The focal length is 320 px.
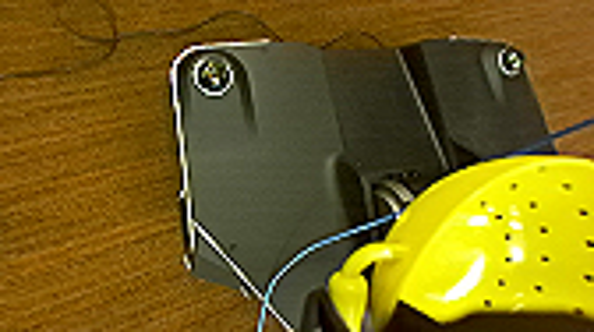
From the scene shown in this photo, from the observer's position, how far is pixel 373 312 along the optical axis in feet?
0.434

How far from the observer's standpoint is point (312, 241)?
1.355ft

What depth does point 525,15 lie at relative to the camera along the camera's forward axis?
1.041 m

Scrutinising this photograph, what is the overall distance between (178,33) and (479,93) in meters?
0.635

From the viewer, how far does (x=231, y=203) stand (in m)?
0.404

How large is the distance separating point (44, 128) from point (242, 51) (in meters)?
0.469

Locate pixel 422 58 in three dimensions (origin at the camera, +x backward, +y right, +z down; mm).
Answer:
(-562, 220, -190)

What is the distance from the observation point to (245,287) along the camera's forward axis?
0.391 metres

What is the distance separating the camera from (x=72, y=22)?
67.3 centimetres

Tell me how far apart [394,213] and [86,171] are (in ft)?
1.995

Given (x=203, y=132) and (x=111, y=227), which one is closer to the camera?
(x=203, y=132)

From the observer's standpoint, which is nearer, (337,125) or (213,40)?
(337,125)

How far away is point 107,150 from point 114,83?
14.5 centimetres

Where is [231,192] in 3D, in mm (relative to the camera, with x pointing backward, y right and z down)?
(-409, -83, 34)

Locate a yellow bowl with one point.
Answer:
[496,238]

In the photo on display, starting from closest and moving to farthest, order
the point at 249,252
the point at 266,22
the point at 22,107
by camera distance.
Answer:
1. the point at 249,252
2. the point at 22,107
3. the point at 266,22

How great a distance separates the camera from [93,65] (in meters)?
0.673

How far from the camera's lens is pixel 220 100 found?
43.7 centimetres
